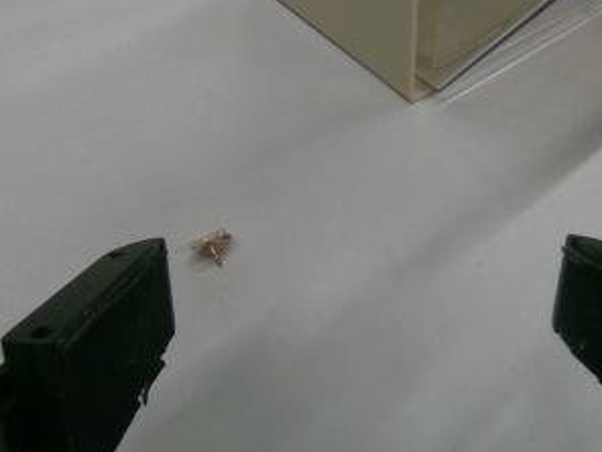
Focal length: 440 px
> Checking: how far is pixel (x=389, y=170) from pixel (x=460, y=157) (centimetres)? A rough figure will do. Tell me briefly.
Just about 3 cm.
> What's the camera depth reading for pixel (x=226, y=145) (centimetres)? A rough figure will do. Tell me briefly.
Roughly 17 cm from the viewpoint.
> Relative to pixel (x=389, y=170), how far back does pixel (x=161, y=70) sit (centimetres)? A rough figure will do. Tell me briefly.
by 3 cm
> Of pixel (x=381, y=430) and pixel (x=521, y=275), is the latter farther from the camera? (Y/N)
Y
